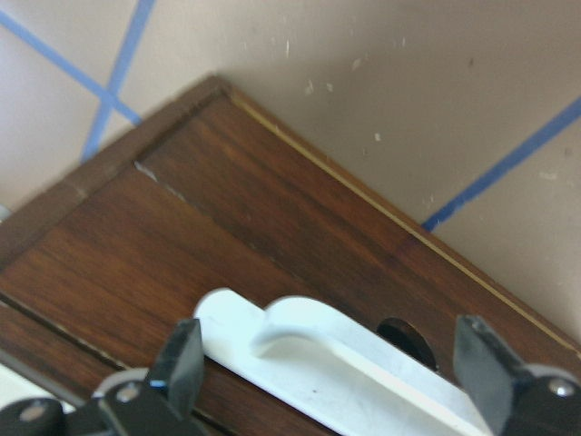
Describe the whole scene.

A brown panel with a raised rim and a round dark hole lies on a beige surface marked with blue lines, two of which cross at the upper left. A long white piece with a curved, scooped end is above the panel, near the bottom of the view. Dark gripper fingers reach in from the bottom edge on either side of it.

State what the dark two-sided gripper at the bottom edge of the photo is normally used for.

It is used for grasping and holding objects.

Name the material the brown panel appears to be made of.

Wood or wood veneer

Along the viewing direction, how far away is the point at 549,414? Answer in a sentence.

Seen from the camera, the point at 549,414 lies at a depth of 83 mm.

